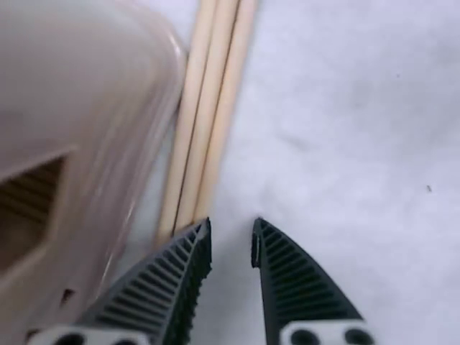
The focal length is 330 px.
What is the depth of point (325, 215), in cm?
12.1
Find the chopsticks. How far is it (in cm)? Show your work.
Position in the image: (212, 108)
Edges: (178, 116), (229, 127)
Apparent size = sqrt((229 - 178)**2 + (127 - 116)**2) = 52 px
Actual size ~ 1.8 cm
Distance = focal length * actual size / apparent size = 330 * 1.8 / 52 = 11.4 cm
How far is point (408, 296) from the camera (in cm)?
13.0
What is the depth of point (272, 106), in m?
0.109
